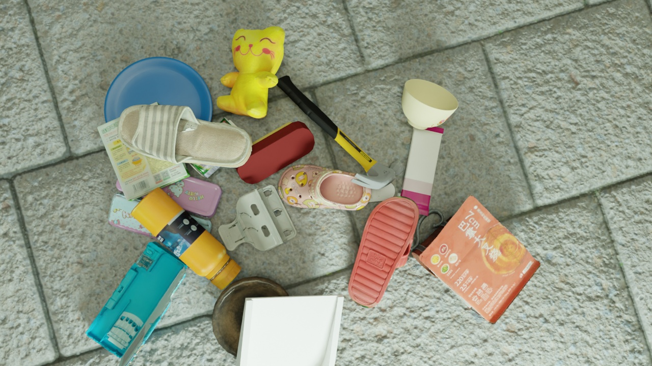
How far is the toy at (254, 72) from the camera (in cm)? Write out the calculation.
Edge pixels: (269, 26), (242, 115)
Physical size parallel to the image plane ≈ 19.2 cm
Apparent size = √((269 - 242)² + (115 - 26)²) = 93 px
Focal length ≈ 470 px
Depth = focal length × physical size / apparent size = 470 × 19.2 / 93 = 97.0 cm
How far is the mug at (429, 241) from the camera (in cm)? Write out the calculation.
Edge pixels: (438, 210), (422, 265)
Physical size parallel to the image plane ≈ 12.1 cm
Apparent size = √((438 - 422)² + (265 - 210)²) = 57 px
Depth = focal length × physical size / apparent size = 470 × 12.1 / 57 = 99.8 cm
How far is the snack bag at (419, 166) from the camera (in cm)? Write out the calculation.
Edge pixels: (436, 127), (420, 214)
Physical size parallel to the image plane ≈ 19.2 cm
Apparent size = √((436 - 420)² + (214 - 127)²) = 88 px
Depth = focal length × physical size / apparent size = 470 × 19.2 / 88 = 102.5 cm
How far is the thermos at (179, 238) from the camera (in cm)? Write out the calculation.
Edge pixels: (142, 198), (232, 281)
Physical size parallel to the image plane ≈ 24.4 cm
Apparent size = √((232 - 142)² + (281 - 198)²) = 122 px
Depth = focal length × physical size / apparent size = 470 × 24.4 / 122 = 94.0 cm
